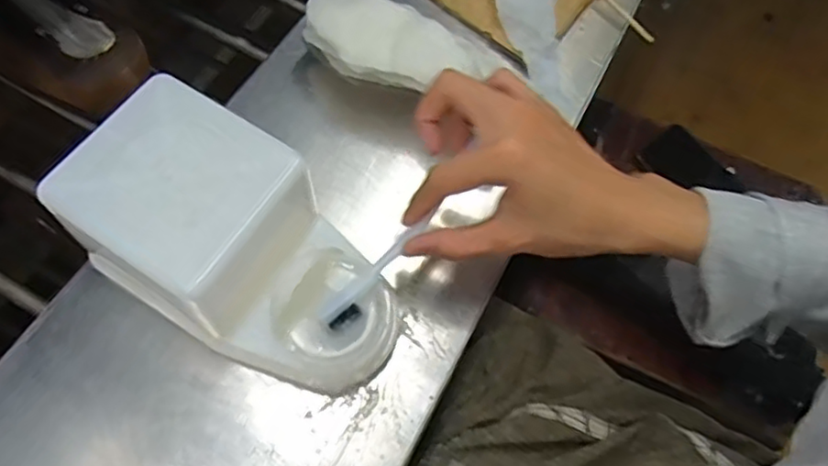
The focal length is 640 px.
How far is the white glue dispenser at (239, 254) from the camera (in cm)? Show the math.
Edge pixels: (86, 138), (393, 351)
True size ≈ 21.5 cm
Size in the image = √((393 - 86)² + (351 - 138)²) = 374 px
Distance from the camera = focal length × true size / size in the image = 640 × 21.5 / 374 = 36.8 cm
